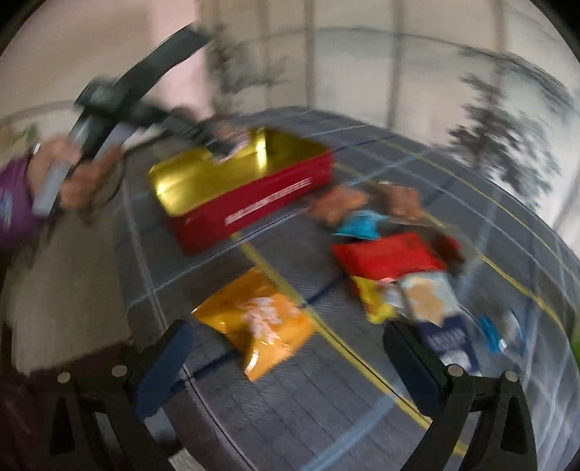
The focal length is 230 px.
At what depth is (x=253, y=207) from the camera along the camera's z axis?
26.7cm

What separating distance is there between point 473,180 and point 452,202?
0.177 metres

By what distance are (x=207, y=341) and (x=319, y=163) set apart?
10.17 inches

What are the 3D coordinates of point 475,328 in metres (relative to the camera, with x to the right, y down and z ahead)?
(0.187, 0.088, 0.162)

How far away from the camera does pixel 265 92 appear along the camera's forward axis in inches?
60.01

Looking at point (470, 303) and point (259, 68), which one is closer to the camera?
point (470, 303)

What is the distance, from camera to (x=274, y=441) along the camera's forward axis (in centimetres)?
11.2

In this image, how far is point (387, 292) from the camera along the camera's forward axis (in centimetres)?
18.6

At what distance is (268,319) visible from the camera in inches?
6.53

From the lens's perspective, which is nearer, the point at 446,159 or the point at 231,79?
the point at 446,159

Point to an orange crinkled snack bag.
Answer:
[259,324]

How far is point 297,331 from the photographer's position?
0.172 m

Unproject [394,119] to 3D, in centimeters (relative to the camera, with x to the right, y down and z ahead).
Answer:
(51.5, -58.8, 97.1)

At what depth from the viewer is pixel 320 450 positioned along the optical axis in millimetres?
106

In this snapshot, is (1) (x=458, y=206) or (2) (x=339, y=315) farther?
(1) (x=458, y=206)

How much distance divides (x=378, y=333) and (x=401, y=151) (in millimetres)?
448

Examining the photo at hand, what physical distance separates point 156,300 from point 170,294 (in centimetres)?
1.7

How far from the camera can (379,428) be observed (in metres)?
0.114
